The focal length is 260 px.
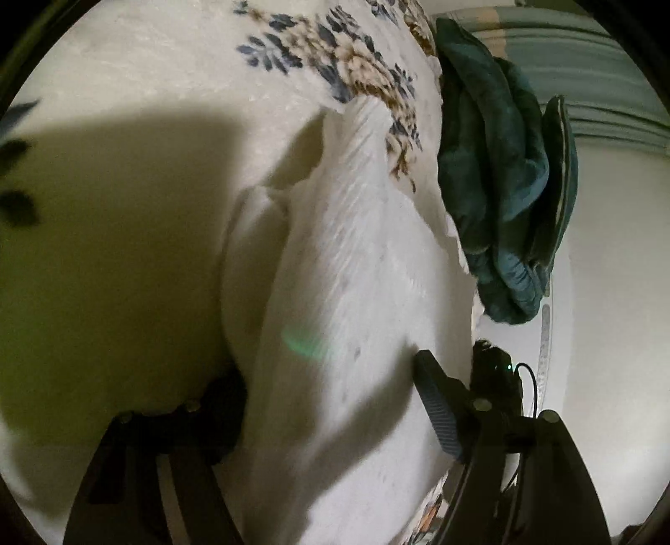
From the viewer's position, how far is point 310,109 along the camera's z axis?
108 mm

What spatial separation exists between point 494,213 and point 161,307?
1.414 feet

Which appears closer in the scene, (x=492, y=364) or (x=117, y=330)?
(x=117, y=330)

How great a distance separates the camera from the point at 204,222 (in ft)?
0.237

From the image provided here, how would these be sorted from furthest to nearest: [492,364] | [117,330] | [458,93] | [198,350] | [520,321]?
[520,321] → [458,93] → [492,364] → [198,350] → [117,330]

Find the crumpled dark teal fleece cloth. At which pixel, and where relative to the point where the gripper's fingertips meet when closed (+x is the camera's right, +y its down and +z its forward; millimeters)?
(498, 176), offset (230, -188, 153)

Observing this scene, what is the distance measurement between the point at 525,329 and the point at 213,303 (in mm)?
1107

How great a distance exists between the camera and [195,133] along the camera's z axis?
6.4cm

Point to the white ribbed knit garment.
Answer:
(356, 268)

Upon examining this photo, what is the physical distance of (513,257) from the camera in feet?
1.353

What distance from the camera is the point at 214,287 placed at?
0.258ft

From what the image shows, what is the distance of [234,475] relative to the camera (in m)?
0.066

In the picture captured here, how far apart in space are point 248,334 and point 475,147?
1.271 feet

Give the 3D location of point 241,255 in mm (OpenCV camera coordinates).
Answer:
(-30, -10, 79)

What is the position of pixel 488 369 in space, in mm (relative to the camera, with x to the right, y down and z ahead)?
(171, 93, 240)

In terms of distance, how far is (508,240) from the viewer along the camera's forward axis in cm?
37.1

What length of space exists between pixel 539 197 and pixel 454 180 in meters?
0.158

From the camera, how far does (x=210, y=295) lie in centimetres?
7.7

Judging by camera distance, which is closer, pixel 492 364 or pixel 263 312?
pixel 263 312
